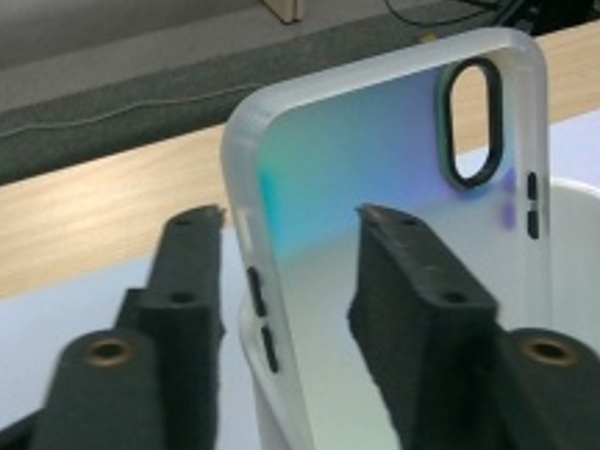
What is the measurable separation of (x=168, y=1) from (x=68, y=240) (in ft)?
5.542

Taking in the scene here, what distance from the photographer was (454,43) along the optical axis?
126 mm

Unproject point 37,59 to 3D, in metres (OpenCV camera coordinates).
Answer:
(-0.717, -0.451, 1.571)

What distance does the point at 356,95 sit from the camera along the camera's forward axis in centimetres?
11.9

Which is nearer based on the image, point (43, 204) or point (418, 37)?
point (43, 204)

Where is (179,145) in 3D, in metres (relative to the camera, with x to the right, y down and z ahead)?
(-0.071, -0.046, 0.344)

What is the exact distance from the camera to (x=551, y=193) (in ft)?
0.504

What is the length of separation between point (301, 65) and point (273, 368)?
1.528 metres

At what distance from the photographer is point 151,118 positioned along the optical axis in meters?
1.406

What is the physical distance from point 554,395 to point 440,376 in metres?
0.016

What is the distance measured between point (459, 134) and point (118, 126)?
45.83 inches

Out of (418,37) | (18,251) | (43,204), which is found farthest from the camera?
(418,37)

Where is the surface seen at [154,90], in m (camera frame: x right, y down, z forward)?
(-0.368, -0.338, 1.481)

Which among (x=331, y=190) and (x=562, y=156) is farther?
(x=562, y=156)

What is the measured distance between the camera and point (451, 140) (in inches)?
5.32

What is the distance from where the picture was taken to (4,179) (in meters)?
1.250

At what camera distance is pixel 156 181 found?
32.2 centimetres

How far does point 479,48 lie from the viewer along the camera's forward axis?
0.415 ft

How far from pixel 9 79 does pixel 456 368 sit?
1679 millimetres

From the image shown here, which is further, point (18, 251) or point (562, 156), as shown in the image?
point (562, 156)

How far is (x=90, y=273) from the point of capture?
0.826ft

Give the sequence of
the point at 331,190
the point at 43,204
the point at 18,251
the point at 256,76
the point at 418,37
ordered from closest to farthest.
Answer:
the point at 331,190 → the point at 18,251 → the point at 43,204 → the point at 256,76 → the point at 418,37

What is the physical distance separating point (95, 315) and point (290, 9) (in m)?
1.563
